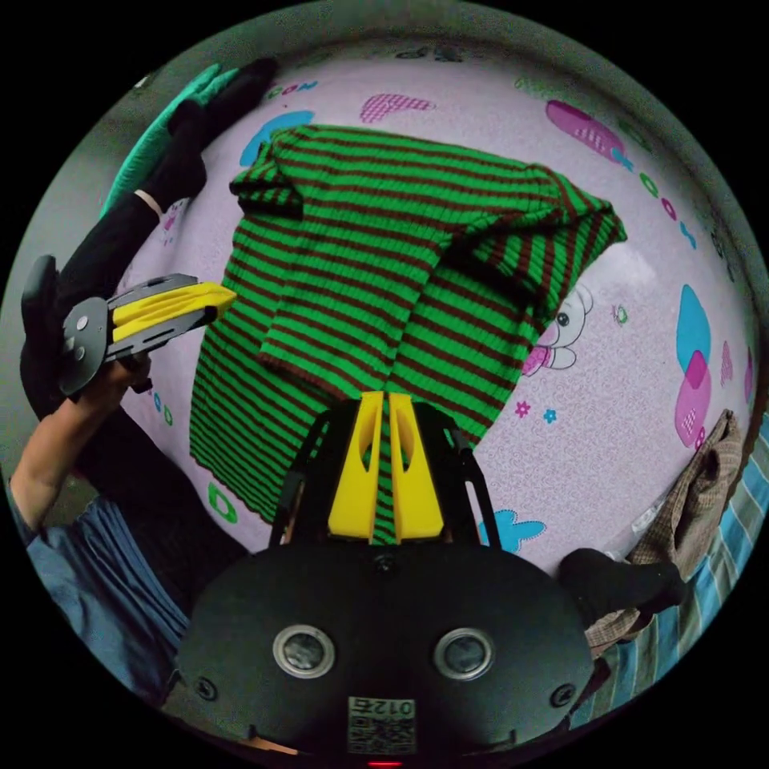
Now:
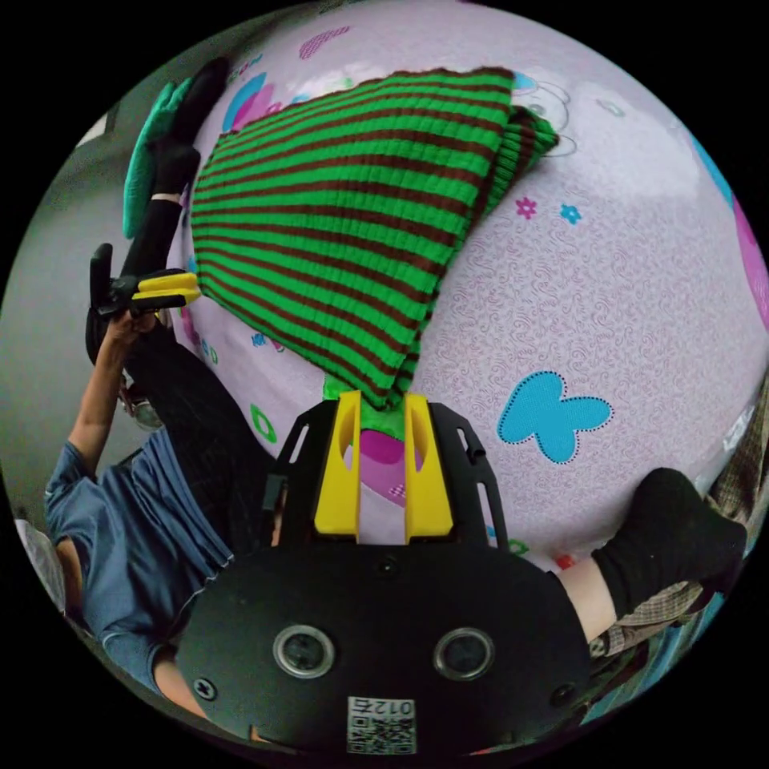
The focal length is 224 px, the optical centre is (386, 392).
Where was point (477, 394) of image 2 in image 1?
hidden
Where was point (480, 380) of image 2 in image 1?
hidden
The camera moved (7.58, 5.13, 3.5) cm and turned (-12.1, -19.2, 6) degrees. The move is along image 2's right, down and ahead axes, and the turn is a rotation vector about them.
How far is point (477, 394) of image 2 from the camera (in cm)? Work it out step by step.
In image 1: hidden, so can't triangulate
Depth ≈ 14.1 cm
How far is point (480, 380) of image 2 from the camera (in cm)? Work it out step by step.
In image 1: hidden, so can't triangulate
Depth ≈ 13.6 cm
